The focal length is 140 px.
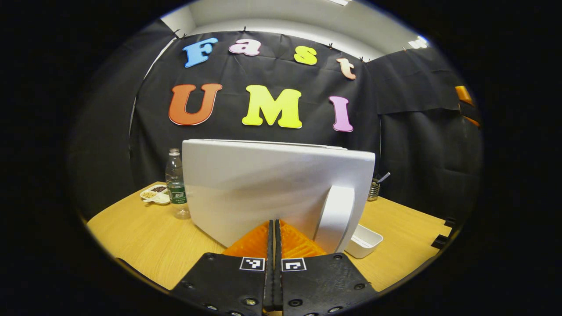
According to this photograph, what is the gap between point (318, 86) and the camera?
0.788m

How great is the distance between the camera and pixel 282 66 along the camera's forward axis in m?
0.727

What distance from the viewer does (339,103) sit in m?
0.796

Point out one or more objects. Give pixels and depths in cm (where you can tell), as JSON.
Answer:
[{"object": "sectioned snack plate", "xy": [156, 194]}, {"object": "utensil holder", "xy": [374, 188], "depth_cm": 48.9}, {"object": "water bottle", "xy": [175, 184]}, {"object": "white microwave door", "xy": [263, 184], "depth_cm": 14.7}]

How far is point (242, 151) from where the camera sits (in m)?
0.154

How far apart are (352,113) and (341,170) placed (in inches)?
35.98

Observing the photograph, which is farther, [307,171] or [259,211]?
[259,211]

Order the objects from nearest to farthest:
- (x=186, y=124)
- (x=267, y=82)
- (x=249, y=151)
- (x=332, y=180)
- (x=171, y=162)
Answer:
(x=332, y=180)
(x=249, y=151)
(x=171, y=162)
(x=186, y=124)
(x=267, y=82)

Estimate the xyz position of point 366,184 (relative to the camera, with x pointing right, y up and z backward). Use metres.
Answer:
(0.080, -0.025, -0.110)

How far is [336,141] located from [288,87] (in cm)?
48.1

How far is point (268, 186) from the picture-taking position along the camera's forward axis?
145mm

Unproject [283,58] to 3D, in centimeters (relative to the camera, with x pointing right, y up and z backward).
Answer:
(3.3, 79.1, -72.0)

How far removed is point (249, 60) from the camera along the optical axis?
0.665 m

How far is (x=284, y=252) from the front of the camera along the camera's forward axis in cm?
8.1

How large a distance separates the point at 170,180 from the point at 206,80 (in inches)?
26.72

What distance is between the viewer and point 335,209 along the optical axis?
0.339ft

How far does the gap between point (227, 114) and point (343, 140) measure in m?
0.711

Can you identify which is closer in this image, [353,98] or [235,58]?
[235,58]
